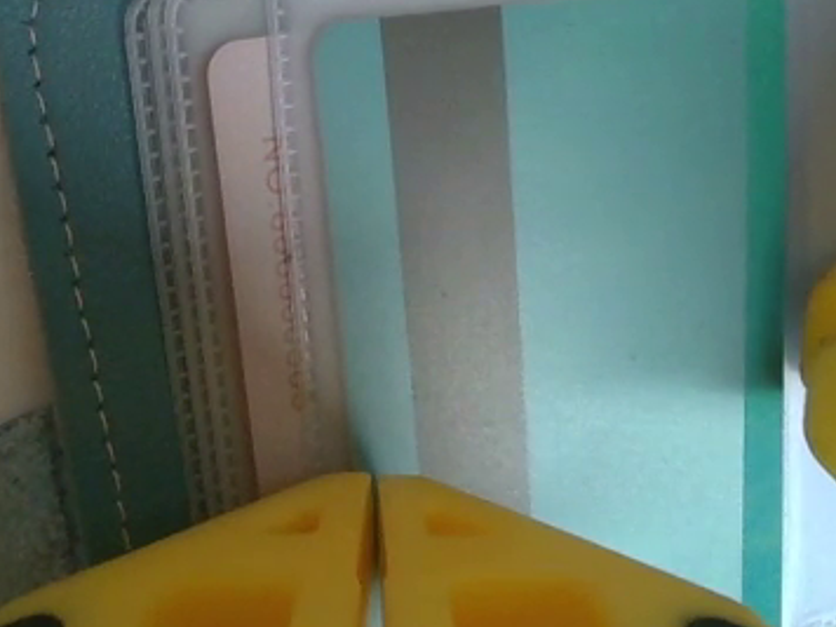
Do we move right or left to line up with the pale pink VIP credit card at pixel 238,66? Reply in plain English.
That's left.

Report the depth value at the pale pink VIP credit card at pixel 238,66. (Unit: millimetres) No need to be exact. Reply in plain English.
The pale pink VIP credit card at pixel 238,66 sits about 82 millimeters away.

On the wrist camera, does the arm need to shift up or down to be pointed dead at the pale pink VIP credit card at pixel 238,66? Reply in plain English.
It's up.

